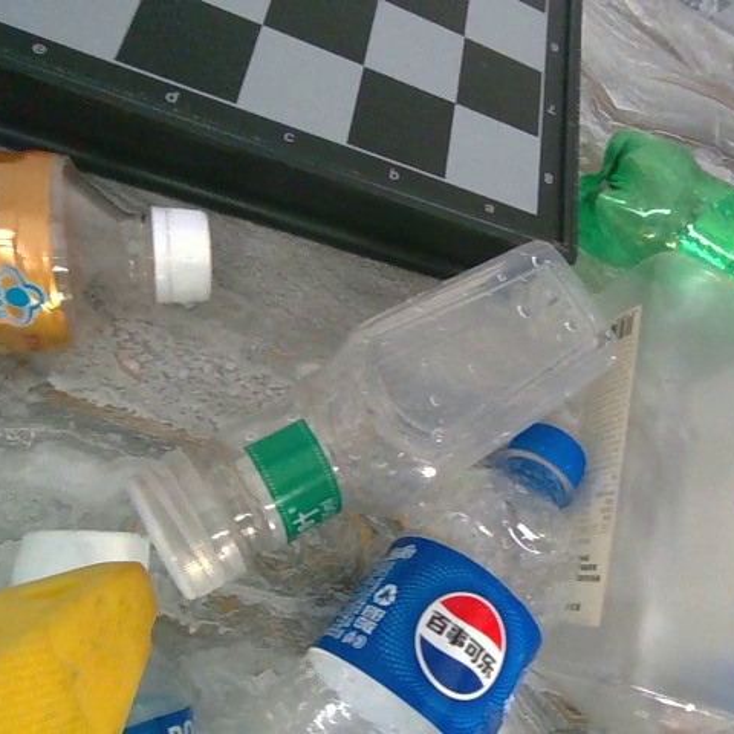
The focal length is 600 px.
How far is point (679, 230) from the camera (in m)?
0.26
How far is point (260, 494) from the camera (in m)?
0.16
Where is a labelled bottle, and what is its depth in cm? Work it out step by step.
Location: (453, 370)
Edge pixels: (162, 558), (583, 289)
Span in pixels = √((583 − 162)² + (558 − 289)²) = 500 px
Actual span ≈ 15.9 cm
Depth = focal length × actual span / span in pixels = 600 × 15.9 / 500 = 19.1 cm
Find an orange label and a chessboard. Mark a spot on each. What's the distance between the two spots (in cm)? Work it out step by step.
Orange label: pixel (3, 298), depth ≈ 15.6 cm
Chessboard: pixel (425, 107), depth ≈ 24.0 cm
Offset in the image plane ≈ 13.9 cm
Depth offset = 24.0 − 15.6 = 8.4 cm
Distance = √(offset in the image plane² + depth offset²) = √(13.9² + 8.4²) = 16.2 cm
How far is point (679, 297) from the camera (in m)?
0.25
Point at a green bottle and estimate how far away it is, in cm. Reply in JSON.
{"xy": [650, 205], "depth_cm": 26.3}
